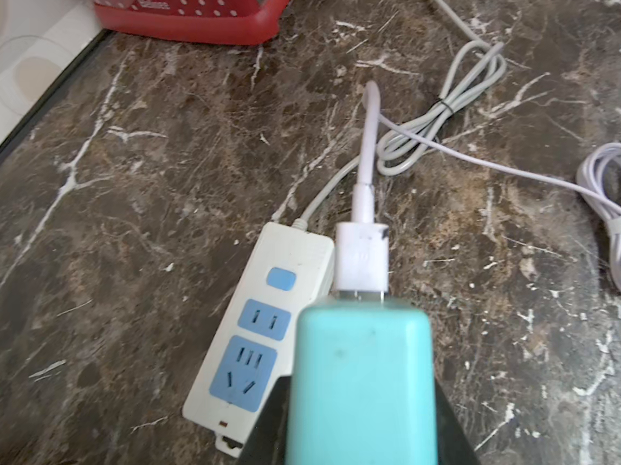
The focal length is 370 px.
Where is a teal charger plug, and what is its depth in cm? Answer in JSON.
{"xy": [360, 424], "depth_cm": 6.2}
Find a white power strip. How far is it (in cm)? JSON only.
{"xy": [288, 273], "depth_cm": 25.7}
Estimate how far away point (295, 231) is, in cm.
27.2
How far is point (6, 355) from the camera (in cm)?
28.1
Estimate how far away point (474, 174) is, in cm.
31.6
